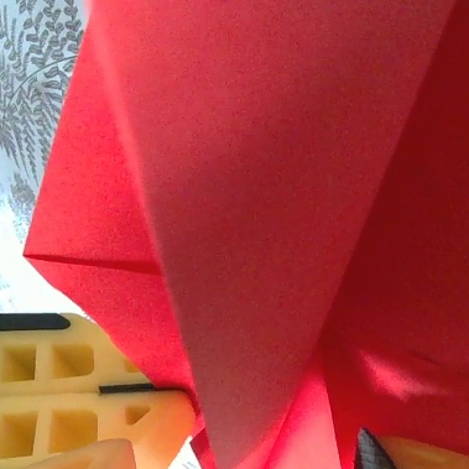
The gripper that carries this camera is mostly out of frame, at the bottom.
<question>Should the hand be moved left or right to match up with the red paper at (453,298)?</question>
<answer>Right.</answer>
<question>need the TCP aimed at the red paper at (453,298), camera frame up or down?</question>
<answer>Up.</answer>
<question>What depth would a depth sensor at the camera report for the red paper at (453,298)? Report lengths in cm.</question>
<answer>7.9 centimeters.</answer>
